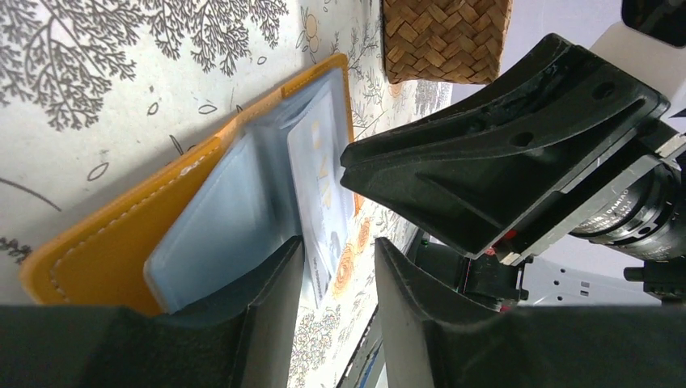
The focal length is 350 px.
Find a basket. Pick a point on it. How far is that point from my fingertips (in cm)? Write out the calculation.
Where the fingertips would meet: pixel (339, 241), depth ≈ 14.9 cm
Basket: pixel (444, 34), depth ≈ 22.5 cm
Ahead = object depth − fingertip depth = 22.5 − 14.9 = 7.6 cm
Right of the fingertips ≈ 6.7 cm
Down from the fingertips ≈ -12.5 cm
Straight-line distance = √(ahead² + right² + down²) = √(7.6² + 6.7² + (-12.5)²) = 16.1 cm
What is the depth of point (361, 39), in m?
0.210
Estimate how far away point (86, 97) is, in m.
0.076
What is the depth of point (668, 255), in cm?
19.9
